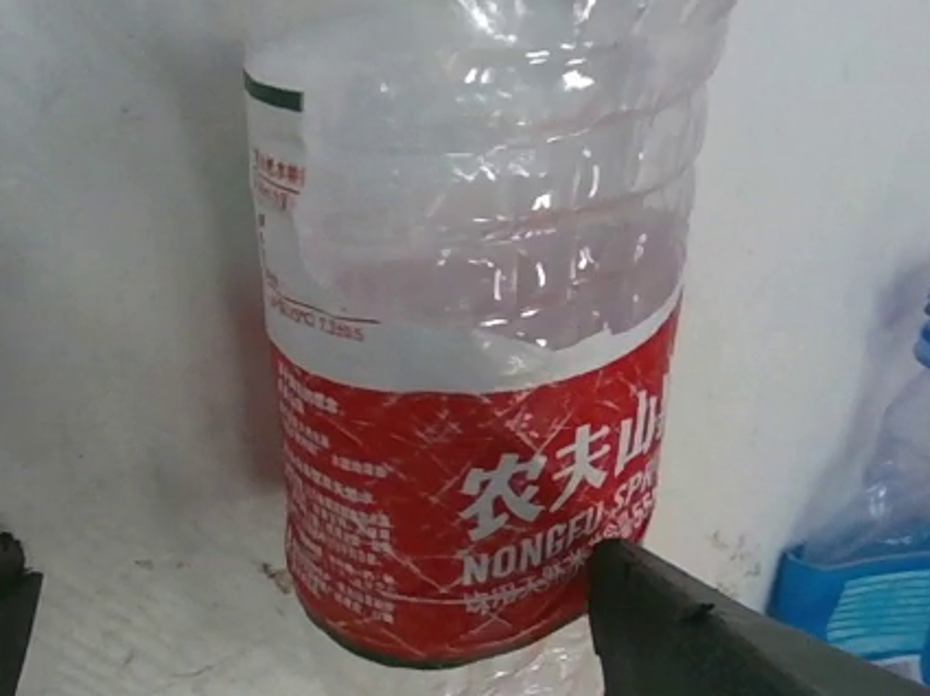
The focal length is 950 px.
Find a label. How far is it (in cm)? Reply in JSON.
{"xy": [469, 460], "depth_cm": 12.6}
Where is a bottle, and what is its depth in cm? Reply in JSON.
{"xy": [913, 585], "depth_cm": 28.4}
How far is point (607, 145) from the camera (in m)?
0.117
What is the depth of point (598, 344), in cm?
12.6
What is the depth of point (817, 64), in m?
0.204
